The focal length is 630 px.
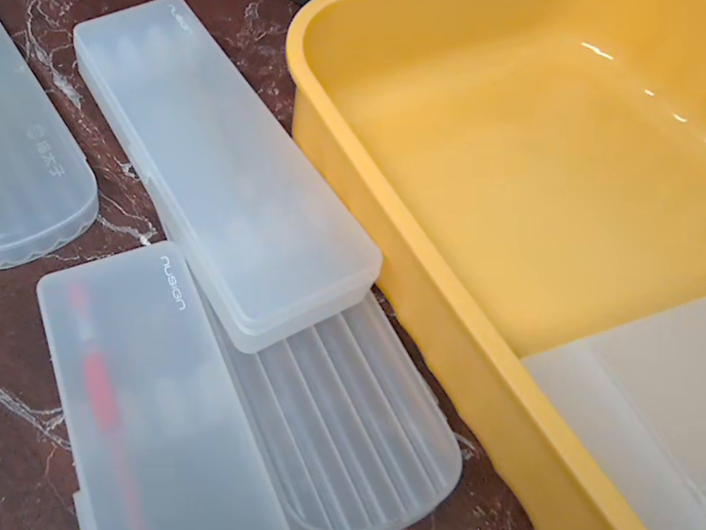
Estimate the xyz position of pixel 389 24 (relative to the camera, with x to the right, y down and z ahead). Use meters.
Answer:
(0.017, -0.123, 0.362)

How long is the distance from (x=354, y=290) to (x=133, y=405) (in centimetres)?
10.2

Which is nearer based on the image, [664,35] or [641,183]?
[641,183]

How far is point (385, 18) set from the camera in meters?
0.358

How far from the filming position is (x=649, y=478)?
27.4 cm

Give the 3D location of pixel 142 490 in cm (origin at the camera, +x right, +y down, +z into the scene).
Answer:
(-7.7, 7.8, 22.8)

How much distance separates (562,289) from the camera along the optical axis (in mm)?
346

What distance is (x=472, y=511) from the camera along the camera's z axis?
28.2 centimetres

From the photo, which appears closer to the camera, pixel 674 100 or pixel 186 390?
pixel 186 390

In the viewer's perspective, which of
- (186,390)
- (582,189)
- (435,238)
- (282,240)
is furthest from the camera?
(582,189)

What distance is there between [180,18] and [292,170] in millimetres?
115

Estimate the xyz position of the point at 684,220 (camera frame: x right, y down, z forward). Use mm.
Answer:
(158, -23, 387)

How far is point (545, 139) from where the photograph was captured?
40.0cm

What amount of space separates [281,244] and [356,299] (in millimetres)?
40

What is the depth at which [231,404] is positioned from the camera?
0.833 feet

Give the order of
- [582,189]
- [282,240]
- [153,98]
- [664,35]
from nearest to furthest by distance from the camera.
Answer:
[282,240] < [153,98] < [582,189] < [664,35]

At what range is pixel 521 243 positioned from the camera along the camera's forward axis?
1.167ft

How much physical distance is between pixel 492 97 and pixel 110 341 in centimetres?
26.9

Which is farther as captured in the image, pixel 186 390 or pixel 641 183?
pixel 641 183

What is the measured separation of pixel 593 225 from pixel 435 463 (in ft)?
0.532

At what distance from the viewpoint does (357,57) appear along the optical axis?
364 mm

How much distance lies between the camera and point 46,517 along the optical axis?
9.09 inches

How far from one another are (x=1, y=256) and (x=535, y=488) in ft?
0.779
